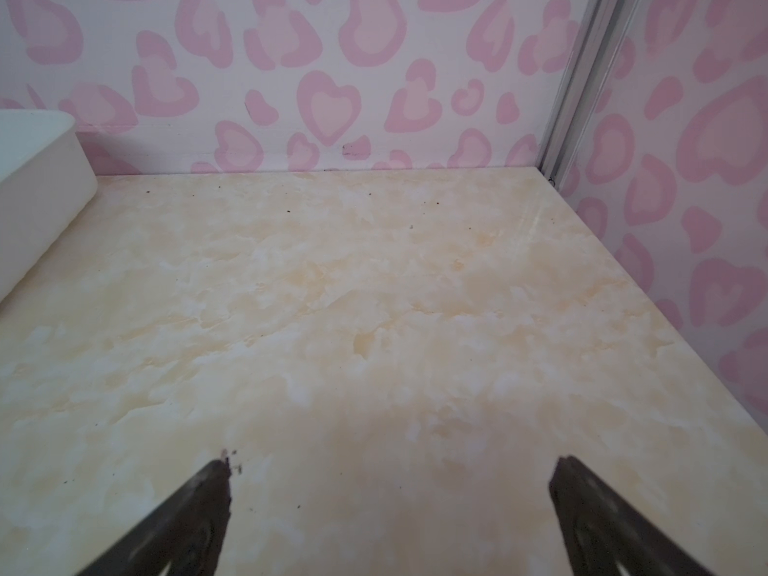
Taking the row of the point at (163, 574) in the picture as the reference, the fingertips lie above it.
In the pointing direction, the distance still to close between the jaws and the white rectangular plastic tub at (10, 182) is 19cm.
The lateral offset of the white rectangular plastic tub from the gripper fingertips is 27cm to the left.
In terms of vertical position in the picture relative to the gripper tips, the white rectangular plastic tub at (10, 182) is further up.
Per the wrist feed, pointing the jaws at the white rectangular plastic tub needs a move up.
